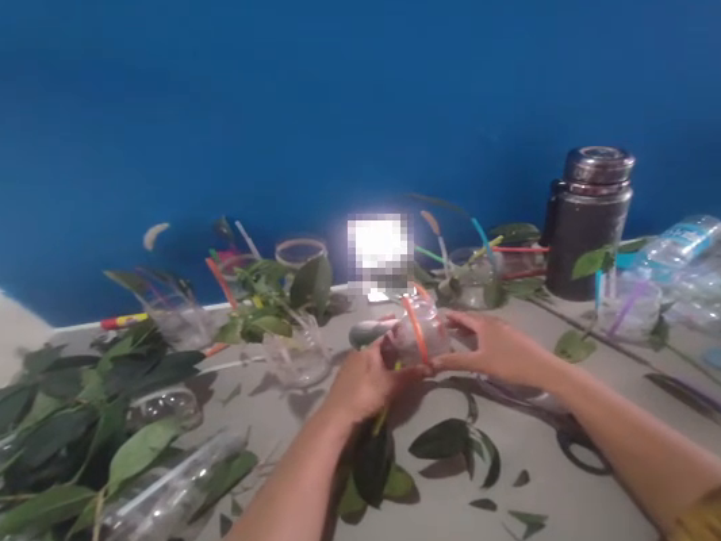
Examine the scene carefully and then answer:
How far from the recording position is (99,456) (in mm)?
435

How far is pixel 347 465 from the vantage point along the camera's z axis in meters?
0.418

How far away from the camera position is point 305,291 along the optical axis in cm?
46.1

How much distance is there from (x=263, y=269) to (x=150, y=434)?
237 millimetres

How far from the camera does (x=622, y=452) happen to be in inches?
13.32

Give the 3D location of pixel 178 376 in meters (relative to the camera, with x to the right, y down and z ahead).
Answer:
(-0.195, 0.152, 0.511)

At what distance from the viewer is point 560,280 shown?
567mm

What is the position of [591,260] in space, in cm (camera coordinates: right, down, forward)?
(26.9, -1.5, 46.9)

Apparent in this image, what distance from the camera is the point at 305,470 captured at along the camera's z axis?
366 millimetres

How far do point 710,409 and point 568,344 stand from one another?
5.95 inches

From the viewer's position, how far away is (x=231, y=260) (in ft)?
1.992

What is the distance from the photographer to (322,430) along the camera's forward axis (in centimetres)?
38.5

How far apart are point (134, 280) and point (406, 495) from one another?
435mm

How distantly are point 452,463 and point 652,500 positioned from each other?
0.155 m

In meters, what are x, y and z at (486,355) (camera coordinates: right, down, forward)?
(0.128, 0.112, 0.428)

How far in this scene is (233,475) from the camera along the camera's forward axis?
441mm
